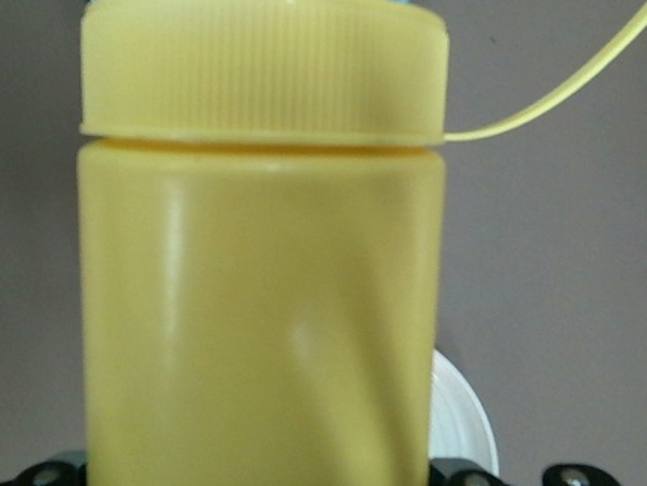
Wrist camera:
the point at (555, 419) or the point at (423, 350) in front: The point at (423, 350)
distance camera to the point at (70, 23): 11.0 inches
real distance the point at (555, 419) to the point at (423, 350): 12.0 inches
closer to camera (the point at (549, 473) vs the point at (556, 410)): The point at (549, 473)
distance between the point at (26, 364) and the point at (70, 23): 7.0 inches
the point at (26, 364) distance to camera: 12.0 inches
